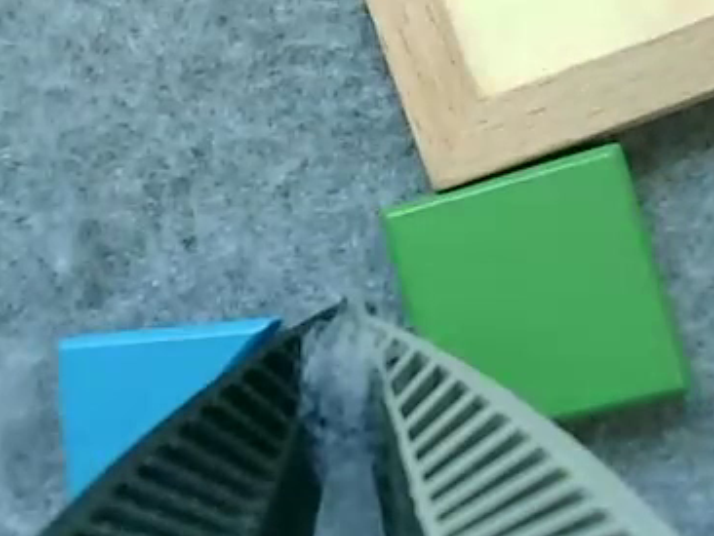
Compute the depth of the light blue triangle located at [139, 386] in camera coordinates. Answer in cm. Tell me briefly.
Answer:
The light blue triangle located at [139, 386] appears at a camera distance of 13.2cm.
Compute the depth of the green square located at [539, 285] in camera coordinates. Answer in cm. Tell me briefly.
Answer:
The green square located at [539, 285] appears at a camera distance of 11.9cm.
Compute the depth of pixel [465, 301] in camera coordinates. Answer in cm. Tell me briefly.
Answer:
Pixel [465, 301] appears at a camera distance of 12.2cm.
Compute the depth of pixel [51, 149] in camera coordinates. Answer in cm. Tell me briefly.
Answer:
Pixel [51, 149] appears at a camera distance of 14.5cm.
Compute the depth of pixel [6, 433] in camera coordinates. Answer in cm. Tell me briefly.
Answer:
Pixel [6, 433] appears at a camera distance of 14.8cm.
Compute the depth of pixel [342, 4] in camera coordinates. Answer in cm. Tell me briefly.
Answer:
Pixel [342, 4] appears at a camera distance of 13.4cm.
